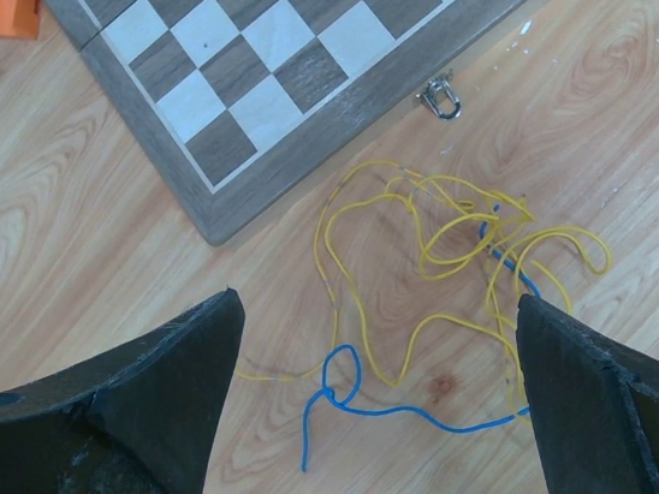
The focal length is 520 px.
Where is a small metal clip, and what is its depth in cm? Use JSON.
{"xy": [440, 85], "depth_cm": 27.3}
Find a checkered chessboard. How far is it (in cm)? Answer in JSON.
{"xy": [245, 31], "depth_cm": 28.1}
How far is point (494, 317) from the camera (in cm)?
27.3
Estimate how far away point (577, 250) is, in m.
0.268
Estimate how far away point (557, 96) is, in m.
0.276
